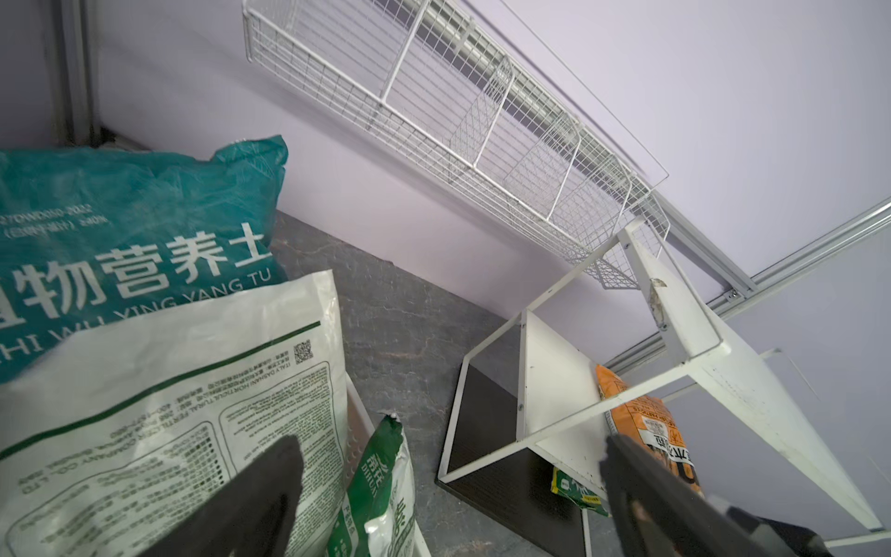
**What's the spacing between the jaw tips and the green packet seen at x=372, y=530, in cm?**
15cm.

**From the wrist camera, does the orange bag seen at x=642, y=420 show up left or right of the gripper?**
Right.

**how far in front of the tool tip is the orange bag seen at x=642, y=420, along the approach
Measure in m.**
0.22m.

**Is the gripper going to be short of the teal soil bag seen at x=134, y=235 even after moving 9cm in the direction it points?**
Yep.

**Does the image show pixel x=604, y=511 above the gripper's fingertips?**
Nope.

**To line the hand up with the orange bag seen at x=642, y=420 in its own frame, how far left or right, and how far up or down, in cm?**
Right: 25cm, down: 26cm.

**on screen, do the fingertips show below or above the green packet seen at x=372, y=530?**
Above.

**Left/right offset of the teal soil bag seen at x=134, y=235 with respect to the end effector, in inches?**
Left: 8in.

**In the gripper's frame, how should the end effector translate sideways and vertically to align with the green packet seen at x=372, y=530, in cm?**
Left: 5cm, down: 13cm.

